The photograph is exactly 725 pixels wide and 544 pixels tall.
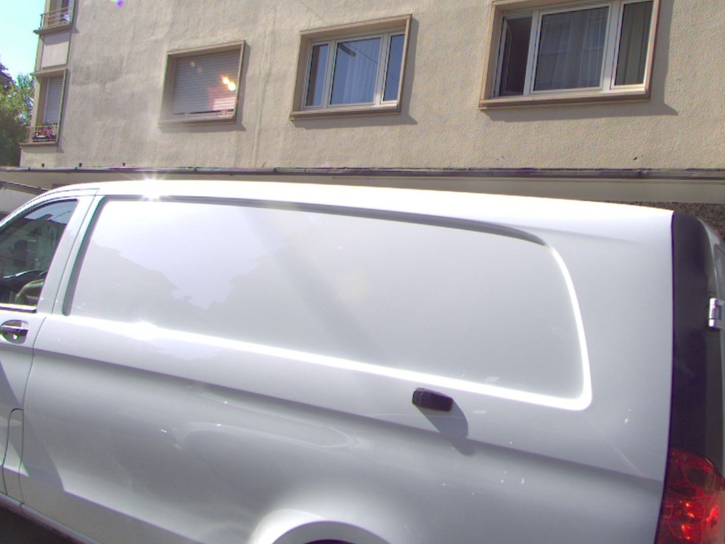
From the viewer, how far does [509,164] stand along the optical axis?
27.0 ft

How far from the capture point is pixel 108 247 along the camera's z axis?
9.40 feet

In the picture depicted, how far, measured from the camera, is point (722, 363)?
139cm

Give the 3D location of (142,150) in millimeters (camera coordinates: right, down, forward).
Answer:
(-4558, -2425, 13348)

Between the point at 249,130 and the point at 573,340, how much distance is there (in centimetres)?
1059

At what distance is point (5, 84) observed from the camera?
45.7 m

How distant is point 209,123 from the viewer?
39.8 feet

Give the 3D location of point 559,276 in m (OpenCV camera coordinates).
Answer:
(0.52, 0.01, 1.56)

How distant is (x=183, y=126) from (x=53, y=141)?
4.85 m

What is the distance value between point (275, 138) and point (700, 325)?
33.3ft

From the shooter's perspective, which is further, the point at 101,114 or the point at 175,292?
the point at 101,114

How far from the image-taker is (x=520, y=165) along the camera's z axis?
8.11 m

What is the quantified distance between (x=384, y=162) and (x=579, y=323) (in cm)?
822

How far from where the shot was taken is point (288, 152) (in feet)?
35.3

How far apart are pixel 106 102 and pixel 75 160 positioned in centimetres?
157

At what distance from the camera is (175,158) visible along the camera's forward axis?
12.6m

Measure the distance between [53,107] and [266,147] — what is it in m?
8.02

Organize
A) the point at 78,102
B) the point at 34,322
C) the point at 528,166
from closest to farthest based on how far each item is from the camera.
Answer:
1. the point at 34,322
2. the point at 528,166
3. the point at 78,102

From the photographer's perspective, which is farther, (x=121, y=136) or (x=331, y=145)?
(x=121, y=136)

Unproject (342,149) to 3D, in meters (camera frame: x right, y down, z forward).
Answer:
(-0.30, -1.92, 10.04)

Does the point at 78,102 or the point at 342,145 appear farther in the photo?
the point at 78,102

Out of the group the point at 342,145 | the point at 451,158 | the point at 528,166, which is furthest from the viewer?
the point at 342,145

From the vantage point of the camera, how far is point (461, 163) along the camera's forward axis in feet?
28.4
